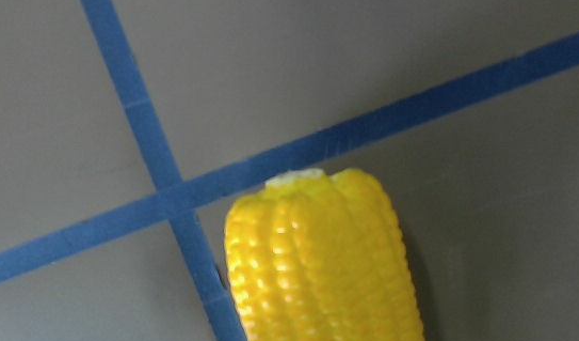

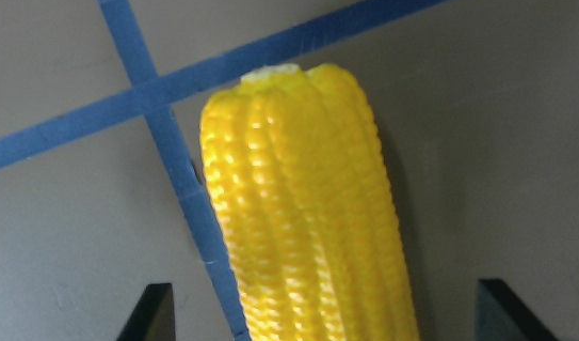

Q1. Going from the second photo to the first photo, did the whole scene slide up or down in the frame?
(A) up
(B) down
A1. (B)

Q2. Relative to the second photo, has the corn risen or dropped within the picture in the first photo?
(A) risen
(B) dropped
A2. (B)

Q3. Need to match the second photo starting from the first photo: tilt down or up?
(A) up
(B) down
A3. (B)

